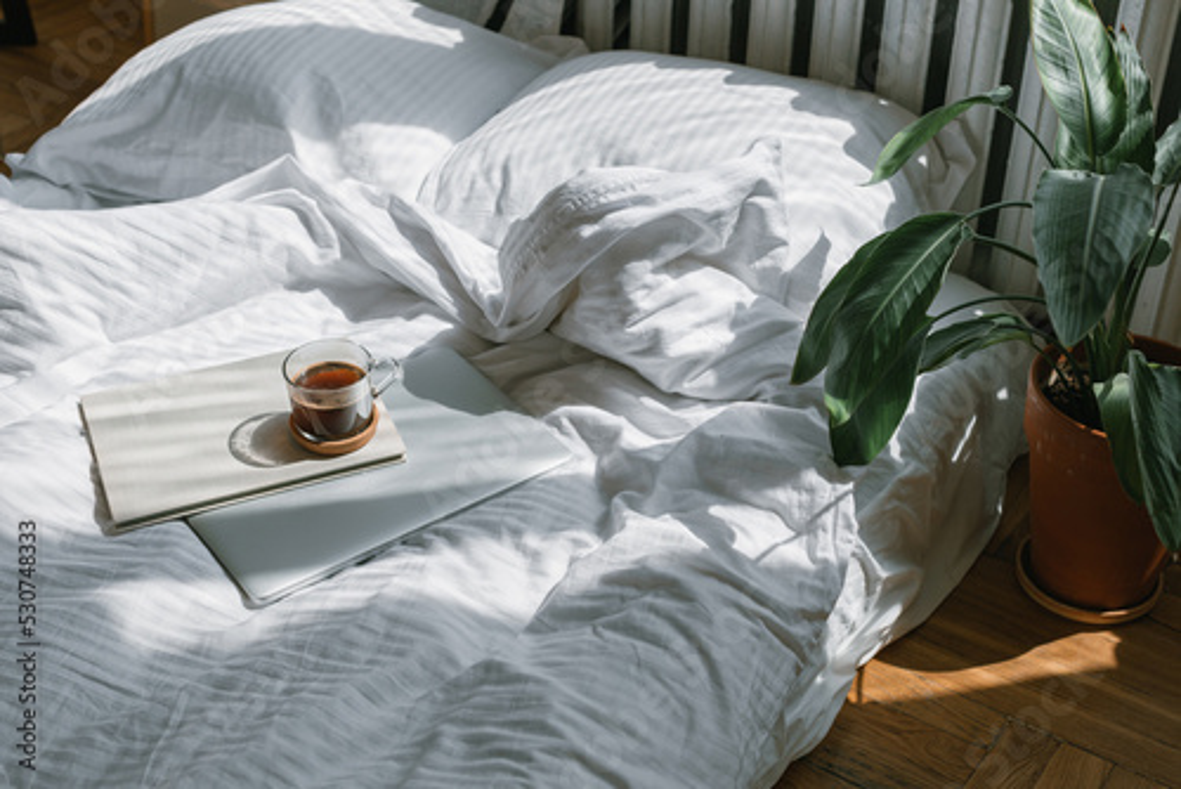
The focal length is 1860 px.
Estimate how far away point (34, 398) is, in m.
1.838
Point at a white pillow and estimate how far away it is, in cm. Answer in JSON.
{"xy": [688, 138], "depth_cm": 212.6}
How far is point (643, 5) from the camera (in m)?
2.492
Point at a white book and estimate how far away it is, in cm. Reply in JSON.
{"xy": [209, 442], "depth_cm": 176.2}
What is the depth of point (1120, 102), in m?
1.759
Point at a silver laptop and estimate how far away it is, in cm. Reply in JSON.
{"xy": [397, 494], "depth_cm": 173.3}
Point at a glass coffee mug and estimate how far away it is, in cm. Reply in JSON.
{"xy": [336, 393], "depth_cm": 171.3}
